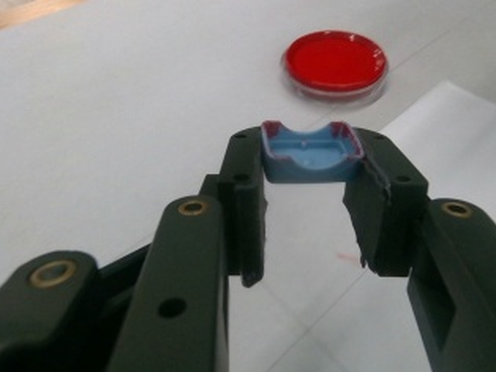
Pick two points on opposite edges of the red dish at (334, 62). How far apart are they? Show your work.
Physical size ≈ 7.4 cm
Edges: (285, 64), (386, 64)
Apparent size = 386 - 285 = 101 px
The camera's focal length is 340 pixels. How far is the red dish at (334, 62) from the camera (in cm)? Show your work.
Depth = focal length × physical size / apparent size = 340 × 7.4 / 101 = 24.9 cm
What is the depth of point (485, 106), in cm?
24.4
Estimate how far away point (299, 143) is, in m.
0.086
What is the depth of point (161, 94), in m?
0.258
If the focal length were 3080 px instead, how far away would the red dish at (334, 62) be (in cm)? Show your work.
Depth = focal length × physical size / apparent size = 3080 × 7.4 / 101 = 225.7 cm
